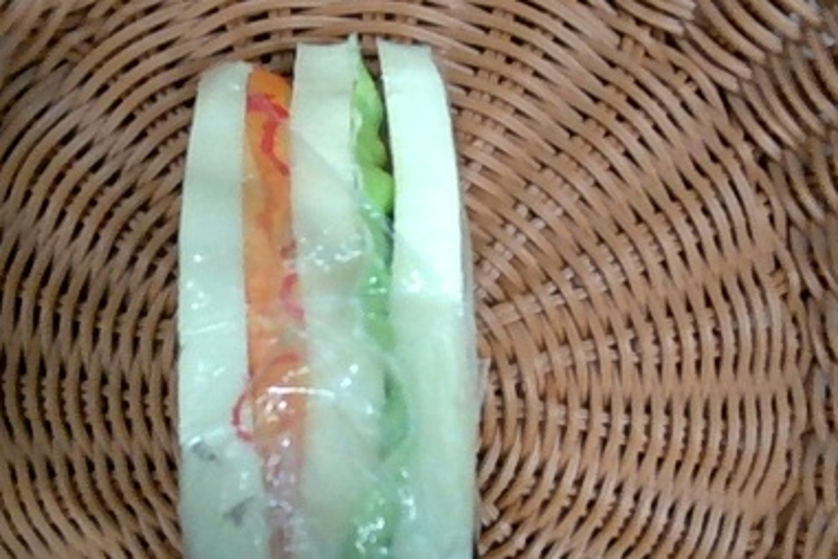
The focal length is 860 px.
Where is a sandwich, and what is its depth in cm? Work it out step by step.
Location: (324, 379)
Opposite edges: (179, 417), (478, 417)
Apparent span = 478 - 179 = 299 px
Actual span ≈ 4.7 cm
Depth = focal length × actual span / apparent span = 860 × 4.7 / 299 = 13.5 cm
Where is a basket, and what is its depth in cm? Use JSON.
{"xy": [766, 289], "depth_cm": 20.1}
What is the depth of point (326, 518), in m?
0.127
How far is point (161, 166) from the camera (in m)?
0.198
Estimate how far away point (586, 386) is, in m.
0.203
